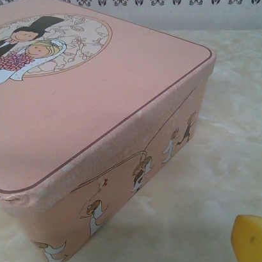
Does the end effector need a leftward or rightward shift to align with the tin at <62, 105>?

left

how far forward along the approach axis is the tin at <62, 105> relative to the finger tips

2.9 in

